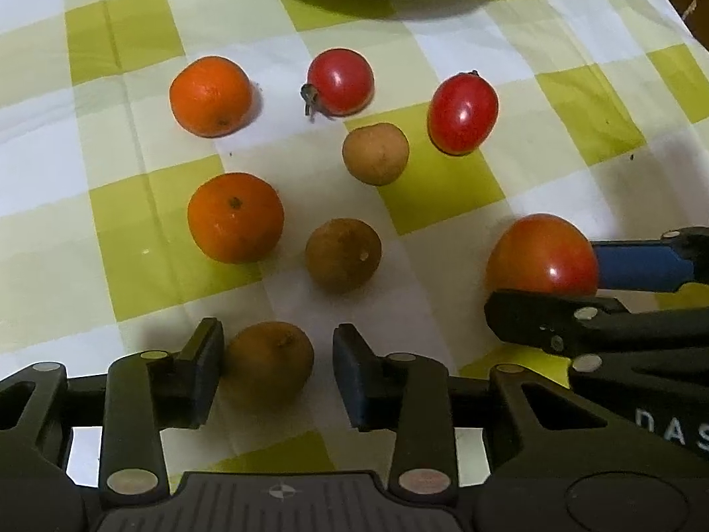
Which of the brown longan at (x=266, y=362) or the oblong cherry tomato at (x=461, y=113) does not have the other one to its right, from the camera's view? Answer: the oblong cherry tomato
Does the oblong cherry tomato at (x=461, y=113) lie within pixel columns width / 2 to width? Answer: yes
